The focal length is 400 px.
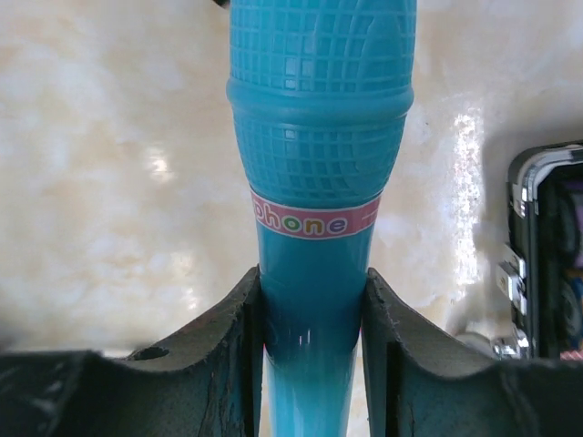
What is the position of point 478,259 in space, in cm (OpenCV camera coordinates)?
(10.3, 2.3, 20.8)

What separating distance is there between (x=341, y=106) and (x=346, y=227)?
3.1 centimetres

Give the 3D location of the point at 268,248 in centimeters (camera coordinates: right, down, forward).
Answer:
(-0.6, 0.8, 10.5)

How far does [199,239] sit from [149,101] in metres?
0.081

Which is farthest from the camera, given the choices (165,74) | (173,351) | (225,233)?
(225,233)

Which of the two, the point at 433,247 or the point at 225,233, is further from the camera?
the point at 225,233

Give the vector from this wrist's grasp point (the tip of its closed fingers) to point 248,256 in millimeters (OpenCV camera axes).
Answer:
(-35, 1, 87)

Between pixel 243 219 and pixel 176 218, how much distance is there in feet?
0.133

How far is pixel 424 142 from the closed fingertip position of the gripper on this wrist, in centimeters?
9.5

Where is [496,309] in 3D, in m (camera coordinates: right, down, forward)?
(0.117, 0.053, 0.215)

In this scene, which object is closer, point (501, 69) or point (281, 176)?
point (281, 176)

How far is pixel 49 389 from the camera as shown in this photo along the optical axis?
3.4 centimetres

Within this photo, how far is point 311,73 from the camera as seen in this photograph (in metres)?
0.076

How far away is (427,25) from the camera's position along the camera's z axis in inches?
7.00

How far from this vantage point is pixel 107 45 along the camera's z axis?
21.2cm

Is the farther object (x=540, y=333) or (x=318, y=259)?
(x=540, y=333)

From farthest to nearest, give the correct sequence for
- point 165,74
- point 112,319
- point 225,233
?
point 112,319
point 225,233
point 165,74

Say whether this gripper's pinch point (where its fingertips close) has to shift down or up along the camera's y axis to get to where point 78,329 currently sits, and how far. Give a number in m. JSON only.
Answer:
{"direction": "down", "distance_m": 0.054}

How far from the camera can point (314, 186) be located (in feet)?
0.289

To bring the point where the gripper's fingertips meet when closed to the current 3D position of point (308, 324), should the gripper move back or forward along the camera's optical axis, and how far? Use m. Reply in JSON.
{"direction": "back", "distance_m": 0.038}

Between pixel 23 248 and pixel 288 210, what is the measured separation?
242mm

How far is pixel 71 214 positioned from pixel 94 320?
0.243 feet

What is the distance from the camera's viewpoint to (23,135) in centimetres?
23.8

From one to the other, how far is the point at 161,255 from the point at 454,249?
172 mm

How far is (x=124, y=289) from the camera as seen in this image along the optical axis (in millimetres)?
260

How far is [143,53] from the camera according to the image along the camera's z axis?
0.686ft

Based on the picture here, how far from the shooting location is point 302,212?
93 millimetres
